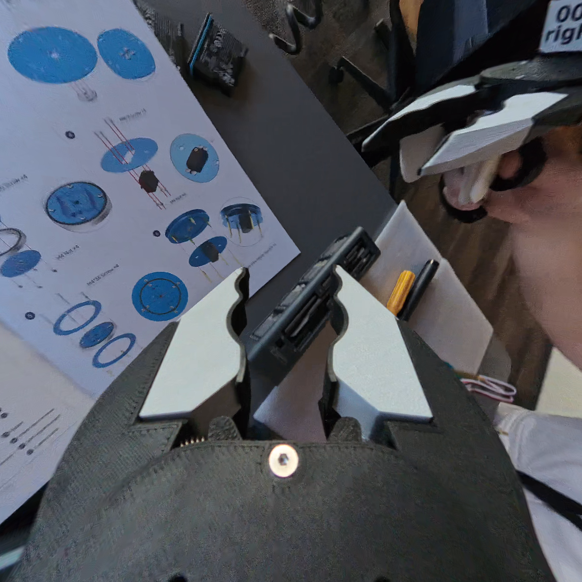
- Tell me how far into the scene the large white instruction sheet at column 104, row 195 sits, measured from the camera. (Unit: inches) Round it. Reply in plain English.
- The large white instruction sheet at column 104, row 195 appears at a camera distance of 7 inches.
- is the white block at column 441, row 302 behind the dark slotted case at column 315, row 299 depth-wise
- Yes
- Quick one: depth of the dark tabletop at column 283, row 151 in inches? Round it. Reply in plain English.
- From where the picture was taken, the dark tabletop at column 283, row 151 is about 10 inches away.
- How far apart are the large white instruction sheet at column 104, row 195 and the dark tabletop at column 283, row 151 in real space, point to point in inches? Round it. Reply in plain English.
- The dark tabletop at column 283, row 151 lies at a distance from the large white instruction sheet at column 104, row 195 of about 7 inches.
